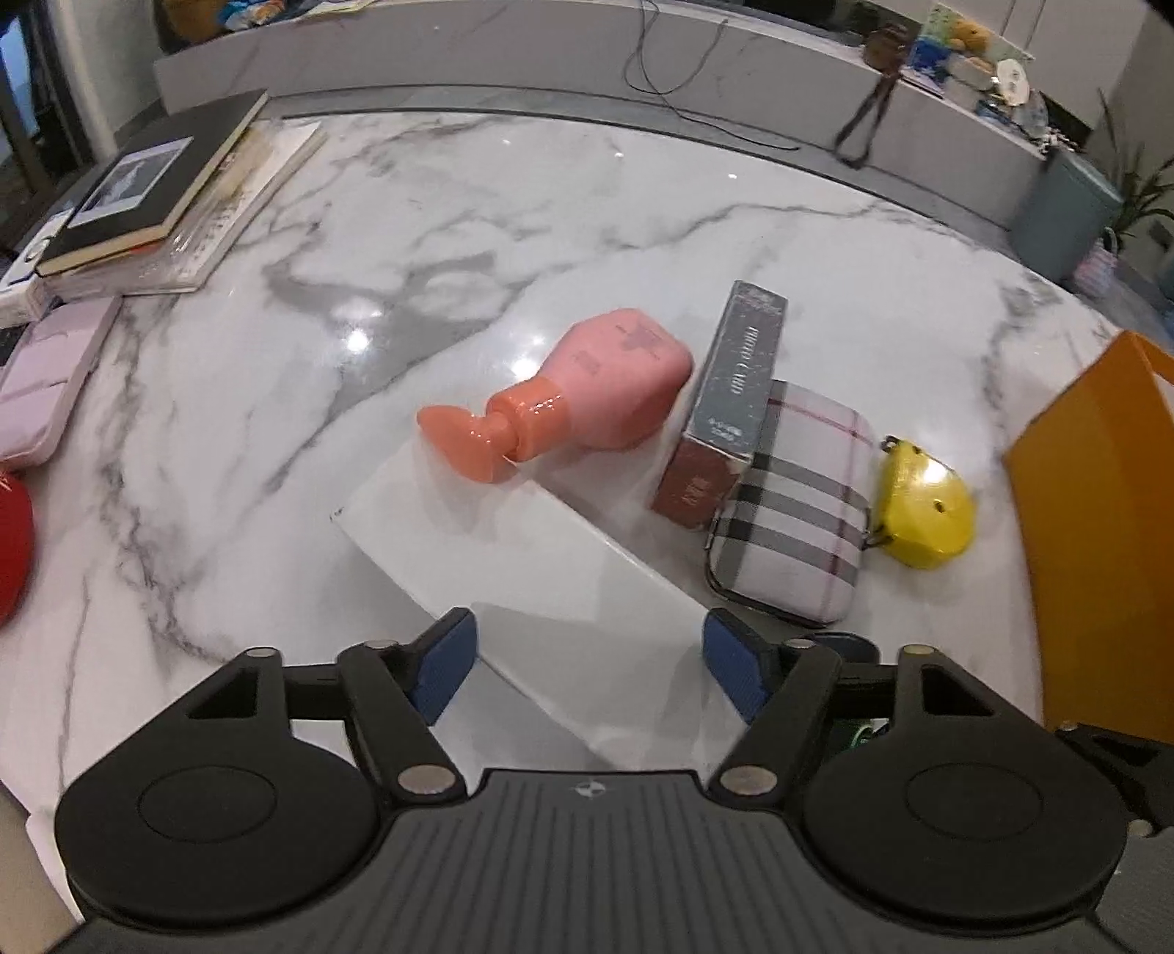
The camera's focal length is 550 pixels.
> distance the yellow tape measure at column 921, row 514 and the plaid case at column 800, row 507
6.4 cm
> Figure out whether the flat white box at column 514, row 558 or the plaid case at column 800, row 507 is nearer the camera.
the flat white box
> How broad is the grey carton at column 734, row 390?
2.5 cm
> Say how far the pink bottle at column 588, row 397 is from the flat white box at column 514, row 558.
6.1 cm
